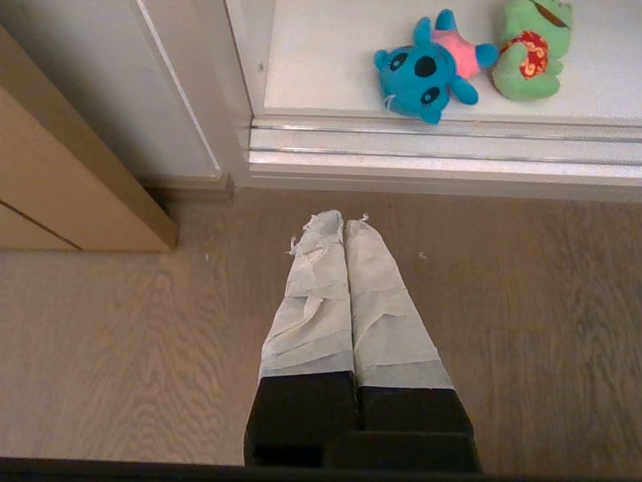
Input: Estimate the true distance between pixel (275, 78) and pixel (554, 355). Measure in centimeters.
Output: About 64.9 cm
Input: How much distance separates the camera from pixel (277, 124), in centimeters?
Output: About 74.9 cm
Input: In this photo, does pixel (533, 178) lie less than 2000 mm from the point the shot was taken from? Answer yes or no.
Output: Yes
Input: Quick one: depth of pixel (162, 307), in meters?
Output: About 0.708 m
